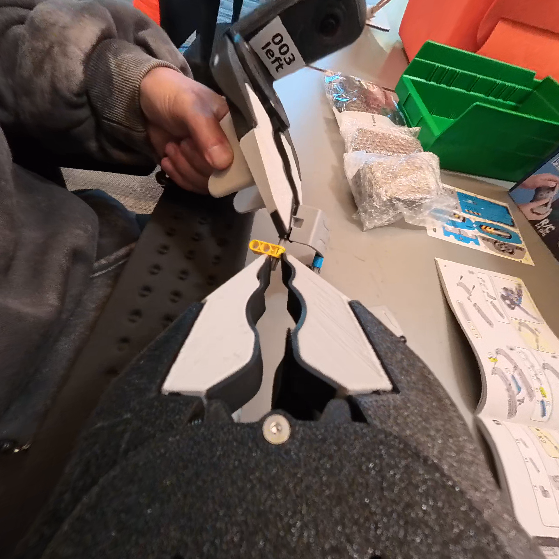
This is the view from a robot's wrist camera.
I want to know how far point (23, 466) is from the camera.

About 13.1 cm

What depth does the camera see point (507, 53) at?

About 44.4 cm

What's the depth to point (19, 534)?

About 11.9 cm

Roughly how far is point (19, 534) from point (507, 53) in the actual scene?

About 85.7 cm

nearer the camera? point (389, 354) or point (548, 419)

Point (389, 354)

Of the two, point (335, 22) and point (139, 34), which one is farther back?

Point (139, 34)

